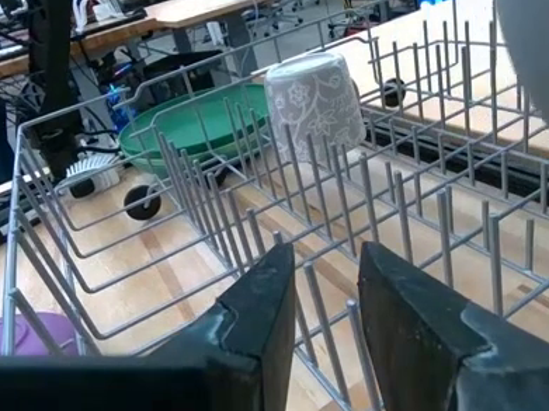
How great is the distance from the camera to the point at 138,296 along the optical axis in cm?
43.3

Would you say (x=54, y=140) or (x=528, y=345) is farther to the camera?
(x=54, y=140)

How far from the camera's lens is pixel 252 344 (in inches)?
2.46

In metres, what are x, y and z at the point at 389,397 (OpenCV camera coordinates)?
(0.022, 0.037, 0.088)

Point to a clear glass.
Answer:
[313, 100]

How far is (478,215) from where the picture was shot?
1.325ft

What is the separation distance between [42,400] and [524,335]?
0.199 ft

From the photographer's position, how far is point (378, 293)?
90 millimetres

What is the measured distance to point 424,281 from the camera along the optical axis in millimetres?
83

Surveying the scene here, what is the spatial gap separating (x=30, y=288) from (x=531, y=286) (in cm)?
46.8

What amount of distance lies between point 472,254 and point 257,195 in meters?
0.26

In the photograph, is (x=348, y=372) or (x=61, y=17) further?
(x=61, y=17)

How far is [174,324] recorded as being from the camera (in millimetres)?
386

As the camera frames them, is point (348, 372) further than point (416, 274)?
Yes

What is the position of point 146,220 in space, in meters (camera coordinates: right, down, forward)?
(-0.154, 0.018, 0.557)

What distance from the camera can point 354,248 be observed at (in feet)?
1.28

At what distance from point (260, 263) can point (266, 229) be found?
38.2 cm

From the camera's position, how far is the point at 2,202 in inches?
27.50
